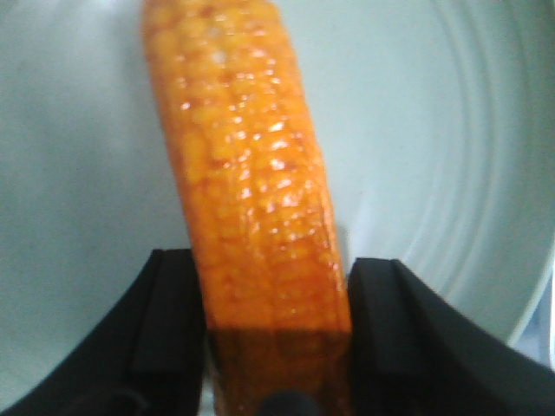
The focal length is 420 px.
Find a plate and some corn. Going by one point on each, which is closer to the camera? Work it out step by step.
Plate: pixel (434, 130), depth ≈ 14.0 cm
Corn: pixel (243, 157), depth ≈ 8.9 cm
Compare the depths: 8.9 < 14.0
Closer: corn
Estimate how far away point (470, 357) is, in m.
0.073
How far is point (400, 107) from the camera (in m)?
0.138
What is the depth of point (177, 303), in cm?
9.1
